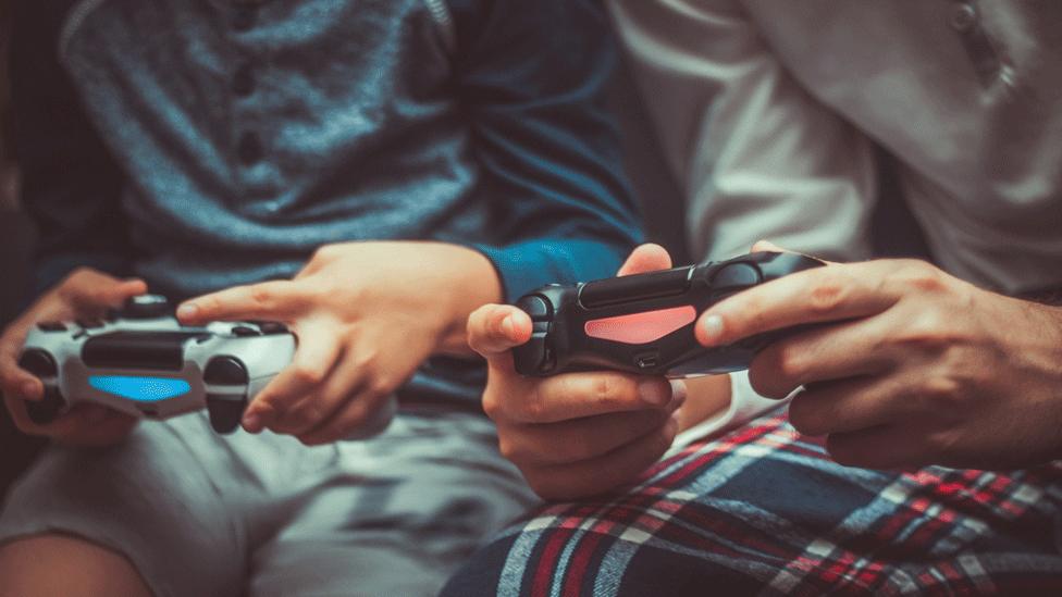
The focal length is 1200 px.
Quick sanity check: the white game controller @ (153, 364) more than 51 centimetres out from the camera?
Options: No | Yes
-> Yes
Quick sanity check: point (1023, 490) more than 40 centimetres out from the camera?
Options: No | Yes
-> Yes
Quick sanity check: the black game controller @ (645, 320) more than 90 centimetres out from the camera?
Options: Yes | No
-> No
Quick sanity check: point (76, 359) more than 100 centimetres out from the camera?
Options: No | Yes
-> No
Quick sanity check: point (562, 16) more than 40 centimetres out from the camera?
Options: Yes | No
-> Yes
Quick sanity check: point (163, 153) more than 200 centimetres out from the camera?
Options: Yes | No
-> No
